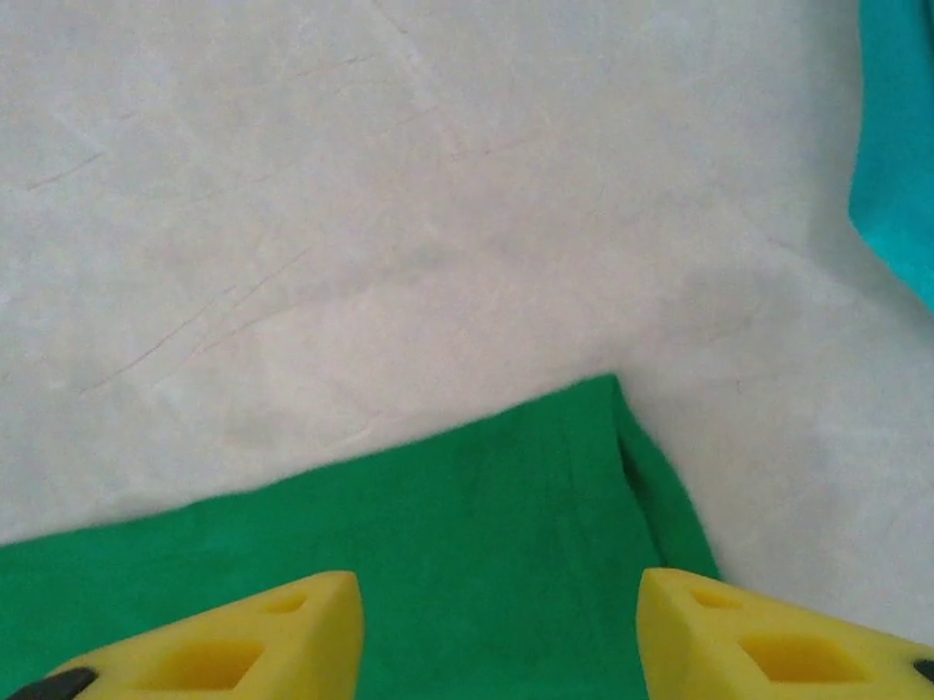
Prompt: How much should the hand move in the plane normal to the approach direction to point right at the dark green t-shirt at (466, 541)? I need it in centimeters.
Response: 0.7 centimeters left, 3.2 centimeters down

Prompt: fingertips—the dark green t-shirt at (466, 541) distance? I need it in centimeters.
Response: ~5.9 centimeters

